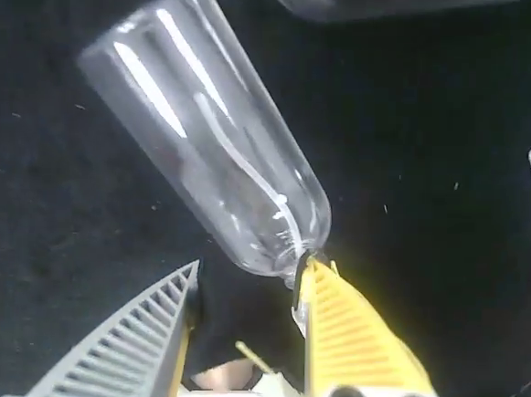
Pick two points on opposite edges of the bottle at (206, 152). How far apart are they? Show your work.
Real size ≈ 5.1 cm
Endpoints: (169, 182), (272, 101)
Apparent size = √((272 − 169)² + (182 − 101)²) = 131 px
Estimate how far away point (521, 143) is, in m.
0.161
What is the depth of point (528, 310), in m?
0.200
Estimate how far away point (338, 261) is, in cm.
18.7
